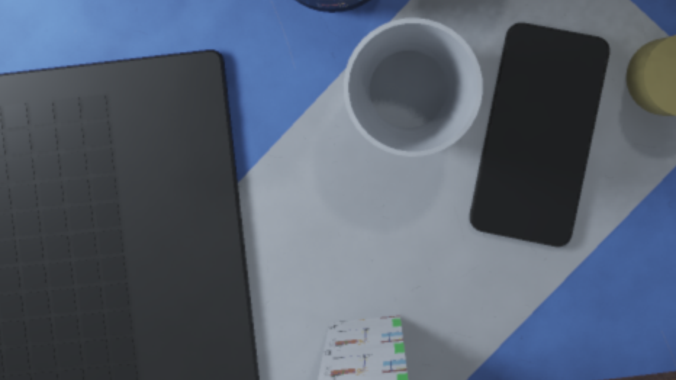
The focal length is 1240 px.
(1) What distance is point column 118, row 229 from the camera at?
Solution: 0.861m
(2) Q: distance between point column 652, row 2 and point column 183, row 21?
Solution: 0.322m
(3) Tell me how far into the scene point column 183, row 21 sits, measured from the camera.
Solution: 0.863m
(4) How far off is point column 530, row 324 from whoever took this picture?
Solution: 0.871m
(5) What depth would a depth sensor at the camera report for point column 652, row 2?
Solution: 0.853m
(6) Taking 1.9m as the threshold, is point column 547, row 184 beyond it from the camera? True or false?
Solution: false
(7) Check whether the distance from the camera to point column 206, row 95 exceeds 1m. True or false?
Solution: false
